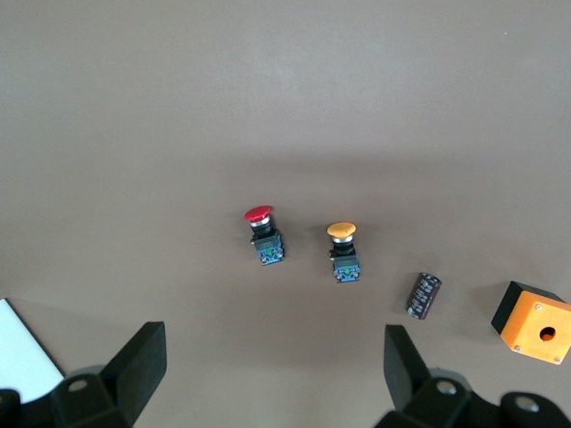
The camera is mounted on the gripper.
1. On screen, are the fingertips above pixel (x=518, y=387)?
yes
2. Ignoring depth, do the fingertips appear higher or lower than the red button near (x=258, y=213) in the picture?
lower
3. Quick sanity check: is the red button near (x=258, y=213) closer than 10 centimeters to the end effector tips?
no
